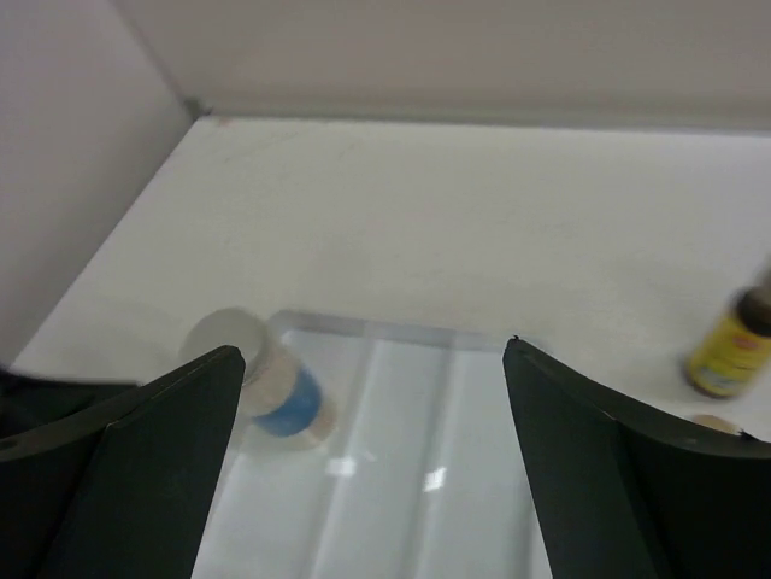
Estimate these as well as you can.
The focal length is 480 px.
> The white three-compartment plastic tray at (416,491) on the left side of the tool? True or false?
false
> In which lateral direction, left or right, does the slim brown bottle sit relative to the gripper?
From what I can see, right.
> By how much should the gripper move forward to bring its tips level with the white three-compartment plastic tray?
4.0 centimetres forward.
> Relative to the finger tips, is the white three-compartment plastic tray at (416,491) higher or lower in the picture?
The white three-compartment plastic tray at (416,491) is lower in the picture.
